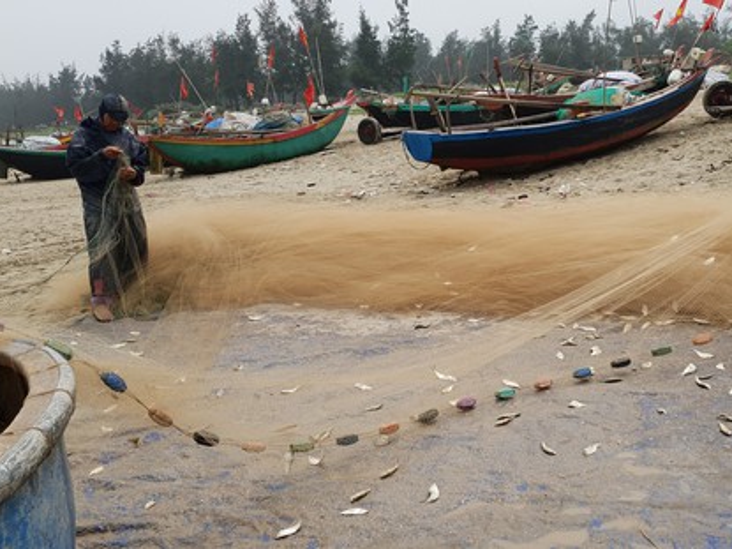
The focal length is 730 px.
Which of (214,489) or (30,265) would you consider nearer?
(214,489)

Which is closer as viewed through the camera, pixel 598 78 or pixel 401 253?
pixel 401 253

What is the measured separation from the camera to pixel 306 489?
9.54 ft

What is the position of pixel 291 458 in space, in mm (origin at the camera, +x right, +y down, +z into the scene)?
(-313, 787, 3164)

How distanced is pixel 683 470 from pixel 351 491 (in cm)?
128

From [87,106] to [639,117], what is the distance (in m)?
69.5

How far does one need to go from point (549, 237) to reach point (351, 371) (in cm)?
184

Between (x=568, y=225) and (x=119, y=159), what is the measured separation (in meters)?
3.27

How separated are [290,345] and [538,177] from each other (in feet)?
22.4

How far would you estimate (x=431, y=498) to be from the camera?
2.74m

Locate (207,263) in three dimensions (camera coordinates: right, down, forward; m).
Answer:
(-1.20, -0.08, 5.67)

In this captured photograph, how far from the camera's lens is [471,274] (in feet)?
16.7

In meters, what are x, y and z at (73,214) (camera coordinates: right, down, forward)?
(-4.47, -0.92, 11.66)

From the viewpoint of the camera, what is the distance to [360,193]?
430 inches

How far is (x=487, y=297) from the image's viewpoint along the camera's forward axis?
4903mm

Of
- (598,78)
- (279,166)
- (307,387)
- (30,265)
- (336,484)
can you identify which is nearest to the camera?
(336,484)

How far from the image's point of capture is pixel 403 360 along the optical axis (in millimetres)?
4136

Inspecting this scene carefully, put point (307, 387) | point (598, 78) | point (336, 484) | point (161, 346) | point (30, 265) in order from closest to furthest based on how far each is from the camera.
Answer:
point (336, 484)
point (307, 387)
point (161, 346)
point (30, 265)
point (598, 78)

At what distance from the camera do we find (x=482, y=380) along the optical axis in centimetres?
376

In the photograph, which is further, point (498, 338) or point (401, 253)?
point (401, 253)

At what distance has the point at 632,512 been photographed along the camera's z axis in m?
2.47

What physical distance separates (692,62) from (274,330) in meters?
10.5

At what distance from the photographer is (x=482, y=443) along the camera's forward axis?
3091mm
